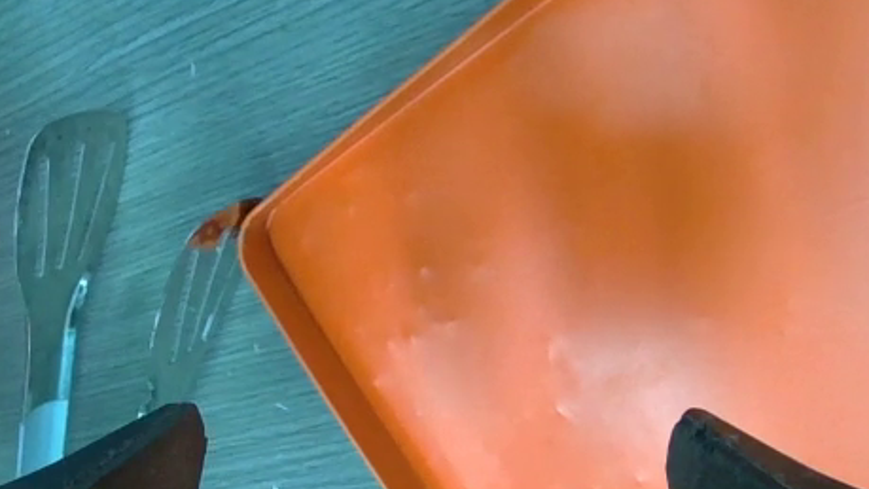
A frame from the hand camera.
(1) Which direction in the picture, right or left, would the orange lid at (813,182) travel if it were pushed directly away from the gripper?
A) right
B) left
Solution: A
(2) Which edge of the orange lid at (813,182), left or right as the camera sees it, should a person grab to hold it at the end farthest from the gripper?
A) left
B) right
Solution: B
